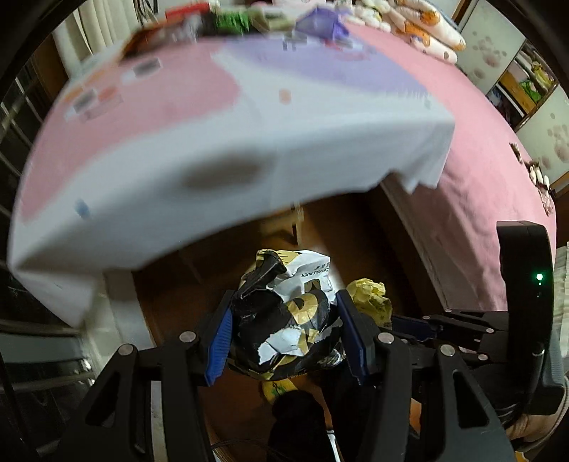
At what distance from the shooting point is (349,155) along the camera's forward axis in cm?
22.3

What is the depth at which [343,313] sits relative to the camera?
9.3 cm

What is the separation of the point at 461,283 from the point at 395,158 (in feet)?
1.377

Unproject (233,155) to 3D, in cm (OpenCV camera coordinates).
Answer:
(-3.9, -6.6, 15.9)

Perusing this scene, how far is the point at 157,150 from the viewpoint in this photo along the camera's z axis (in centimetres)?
14.6

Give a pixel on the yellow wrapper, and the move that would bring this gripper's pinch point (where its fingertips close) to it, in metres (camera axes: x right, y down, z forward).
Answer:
[369, 294], offset (0.073, 0.011, 0.041)

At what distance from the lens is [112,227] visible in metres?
0.154

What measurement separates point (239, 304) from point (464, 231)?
54.6 cm

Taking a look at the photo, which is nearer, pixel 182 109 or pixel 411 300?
pixel 182 109

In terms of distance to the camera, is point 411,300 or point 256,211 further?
point 411,300

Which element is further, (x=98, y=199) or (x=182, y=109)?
(x=182, y=109)

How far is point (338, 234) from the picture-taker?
0.868m

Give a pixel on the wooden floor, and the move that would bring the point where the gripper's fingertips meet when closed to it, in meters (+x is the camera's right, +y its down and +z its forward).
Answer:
(170,294), offset (-0.404, 0.160, 0.568)

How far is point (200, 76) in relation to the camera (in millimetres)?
185

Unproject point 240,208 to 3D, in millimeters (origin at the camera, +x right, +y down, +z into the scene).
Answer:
(-47, -36, 236)

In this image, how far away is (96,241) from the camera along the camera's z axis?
153 millimetres

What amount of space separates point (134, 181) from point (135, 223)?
0.160 ft

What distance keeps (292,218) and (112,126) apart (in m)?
0.584

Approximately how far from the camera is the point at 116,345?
364 millimetres
